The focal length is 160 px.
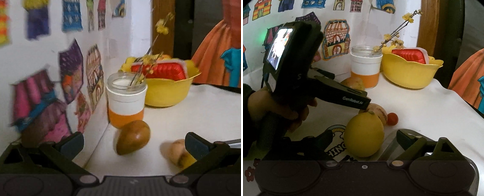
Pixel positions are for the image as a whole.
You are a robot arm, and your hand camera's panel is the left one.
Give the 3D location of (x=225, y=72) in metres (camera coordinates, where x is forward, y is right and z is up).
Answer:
(0.684, 0.543, 0.133)

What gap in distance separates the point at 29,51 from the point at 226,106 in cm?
49.1

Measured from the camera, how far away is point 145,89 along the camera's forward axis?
12.33 inches

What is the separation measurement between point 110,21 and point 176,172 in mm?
321

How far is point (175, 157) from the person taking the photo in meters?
0.24

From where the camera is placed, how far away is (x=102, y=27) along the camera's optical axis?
0.28 meters

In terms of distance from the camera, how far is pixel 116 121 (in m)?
0.34

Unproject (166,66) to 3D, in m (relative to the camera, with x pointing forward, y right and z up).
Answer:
(0.379, 0.114, 0.079)

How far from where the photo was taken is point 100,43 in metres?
0.28

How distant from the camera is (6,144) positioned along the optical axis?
102 mm

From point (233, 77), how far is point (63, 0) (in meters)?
0.86

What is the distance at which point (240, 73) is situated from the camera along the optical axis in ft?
2.17

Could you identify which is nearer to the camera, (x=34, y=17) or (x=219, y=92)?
(x=34, y=17)

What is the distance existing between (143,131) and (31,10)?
9.69 inches

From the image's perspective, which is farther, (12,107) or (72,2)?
(72,2)

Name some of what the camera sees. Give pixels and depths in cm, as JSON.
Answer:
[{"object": "white worktop", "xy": [207, 113], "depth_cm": 37.9}, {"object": "jar", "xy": [126, 103], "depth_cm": 30.5}]

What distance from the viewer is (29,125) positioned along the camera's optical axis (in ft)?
0.42
